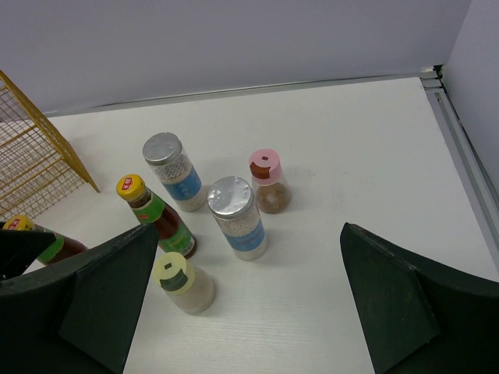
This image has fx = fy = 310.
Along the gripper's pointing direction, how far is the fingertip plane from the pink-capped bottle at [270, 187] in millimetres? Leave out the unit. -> 226
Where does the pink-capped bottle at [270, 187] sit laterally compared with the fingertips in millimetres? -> right 35
